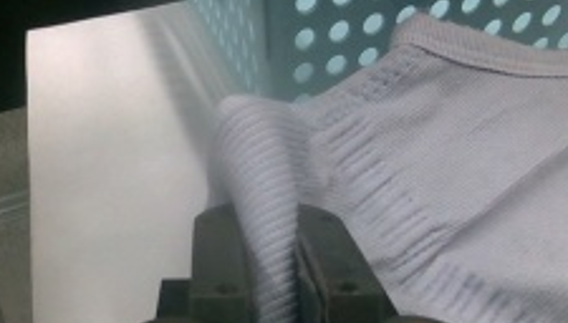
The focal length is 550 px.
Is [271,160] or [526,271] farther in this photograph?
[526,271]

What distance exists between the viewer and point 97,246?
21.7 cm

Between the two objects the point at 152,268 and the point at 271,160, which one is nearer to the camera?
the point at 271,160

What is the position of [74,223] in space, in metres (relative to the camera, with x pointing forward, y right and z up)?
(0.227, -0.091, -0.027)

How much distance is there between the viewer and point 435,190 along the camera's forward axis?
0.176 metres

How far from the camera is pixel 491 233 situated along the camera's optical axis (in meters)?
0.175

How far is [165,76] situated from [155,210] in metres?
0.108

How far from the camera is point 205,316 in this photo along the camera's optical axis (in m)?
0.075

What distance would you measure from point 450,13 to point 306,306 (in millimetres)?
194

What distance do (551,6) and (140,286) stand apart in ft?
0.704

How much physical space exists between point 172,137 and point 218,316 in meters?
0.203

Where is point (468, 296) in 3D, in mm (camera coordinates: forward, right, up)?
(159, 51, -38)

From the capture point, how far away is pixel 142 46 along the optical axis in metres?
0.343

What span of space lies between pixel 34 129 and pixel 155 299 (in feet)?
0.446

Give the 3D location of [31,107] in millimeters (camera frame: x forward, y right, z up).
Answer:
(294, -140, 31)

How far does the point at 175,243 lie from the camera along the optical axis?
0.715ft

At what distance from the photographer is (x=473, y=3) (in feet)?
0.812

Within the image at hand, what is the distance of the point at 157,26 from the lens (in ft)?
1.188

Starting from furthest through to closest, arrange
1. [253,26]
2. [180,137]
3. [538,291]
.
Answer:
[180,137]
[253,26]
[538,291]

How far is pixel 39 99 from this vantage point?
0.984ft

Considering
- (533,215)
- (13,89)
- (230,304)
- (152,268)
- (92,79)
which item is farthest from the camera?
(13,89)

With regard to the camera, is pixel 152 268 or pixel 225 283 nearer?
pixel 225 283
